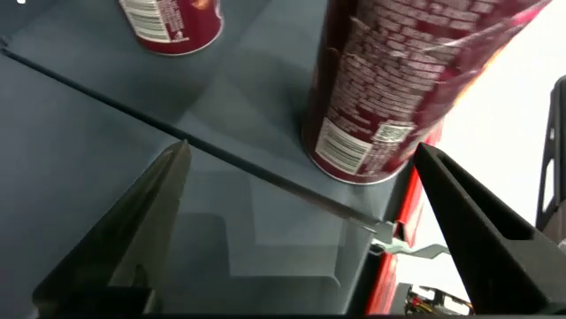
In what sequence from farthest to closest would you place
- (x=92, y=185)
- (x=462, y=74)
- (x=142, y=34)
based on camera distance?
(x=142, y=34) → (x=92, y=185) → (x=462, y=74)

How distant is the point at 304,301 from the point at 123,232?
9.5 centimetres

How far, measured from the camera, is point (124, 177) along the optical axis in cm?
17.0

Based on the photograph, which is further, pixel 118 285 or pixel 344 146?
pixel 344 146

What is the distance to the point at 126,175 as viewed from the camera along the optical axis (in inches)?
6.70

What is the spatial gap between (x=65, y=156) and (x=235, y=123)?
103 mm

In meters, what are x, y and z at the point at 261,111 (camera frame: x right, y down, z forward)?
(-0.014, -0.037, 0.191)

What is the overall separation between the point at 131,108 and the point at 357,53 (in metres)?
0.157

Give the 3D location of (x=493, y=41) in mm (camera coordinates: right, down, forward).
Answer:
(57, -34, 79)

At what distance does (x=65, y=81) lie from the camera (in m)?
0.202

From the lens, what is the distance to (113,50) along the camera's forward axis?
0.698 feet

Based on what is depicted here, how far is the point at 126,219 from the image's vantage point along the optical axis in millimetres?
81

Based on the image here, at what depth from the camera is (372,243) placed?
0.155m

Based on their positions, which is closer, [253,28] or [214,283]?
[214,283]

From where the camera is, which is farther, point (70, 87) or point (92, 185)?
point (70, 87)

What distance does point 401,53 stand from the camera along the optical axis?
85mm

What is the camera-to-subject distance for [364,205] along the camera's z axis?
163 mm

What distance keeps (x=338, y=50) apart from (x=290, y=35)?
0.140m

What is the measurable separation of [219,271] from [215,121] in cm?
9.1

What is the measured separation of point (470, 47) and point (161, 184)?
9.9cm

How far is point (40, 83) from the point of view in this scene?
7.81 inches

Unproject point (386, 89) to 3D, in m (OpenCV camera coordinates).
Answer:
(0.035, -0.026, 0.098)

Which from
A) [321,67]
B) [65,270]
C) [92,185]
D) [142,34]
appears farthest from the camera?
[142,34]
